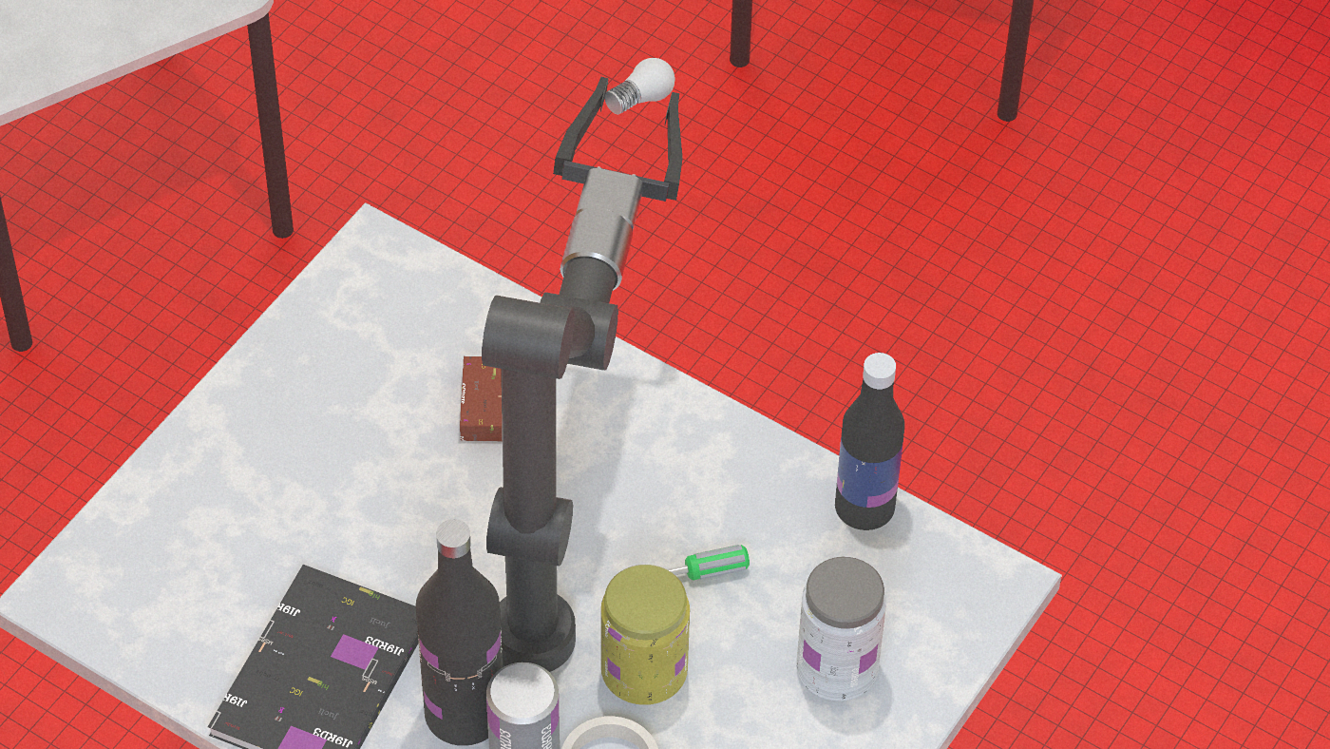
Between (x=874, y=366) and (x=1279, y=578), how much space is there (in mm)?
1236

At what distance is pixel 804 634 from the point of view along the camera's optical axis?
126.02 inches

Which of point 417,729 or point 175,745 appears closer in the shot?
point 417,729

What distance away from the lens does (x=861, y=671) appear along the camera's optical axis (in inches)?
126.70

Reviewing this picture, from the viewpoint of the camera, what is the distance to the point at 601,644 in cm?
322.2

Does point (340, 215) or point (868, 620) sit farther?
point (340, 215)

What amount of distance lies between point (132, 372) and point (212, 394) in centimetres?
100.2

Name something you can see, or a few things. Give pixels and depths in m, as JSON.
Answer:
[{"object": "bulb", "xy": [642, 86], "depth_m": 3.331}]

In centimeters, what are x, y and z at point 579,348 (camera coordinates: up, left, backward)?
(2.3, 7.6, -305.9)

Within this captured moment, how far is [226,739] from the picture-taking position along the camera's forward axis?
322.2 cm

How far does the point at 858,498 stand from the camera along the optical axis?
131.29 inches

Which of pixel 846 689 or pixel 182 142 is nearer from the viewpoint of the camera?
pixel 846 689

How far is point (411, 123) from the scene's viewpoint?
469.9 cm

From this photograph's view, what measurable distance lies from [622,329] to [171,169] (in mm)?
669

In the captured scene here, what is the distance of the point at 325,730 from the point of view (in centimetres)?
321.2

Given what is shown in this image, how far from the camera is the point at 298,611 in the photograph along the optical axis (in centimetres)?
329.0

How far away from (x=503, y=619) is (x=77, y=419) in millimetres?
1287

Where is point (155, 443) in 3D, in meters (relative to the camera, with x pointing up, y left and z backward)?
(-0.069, 0.510, -3.426)
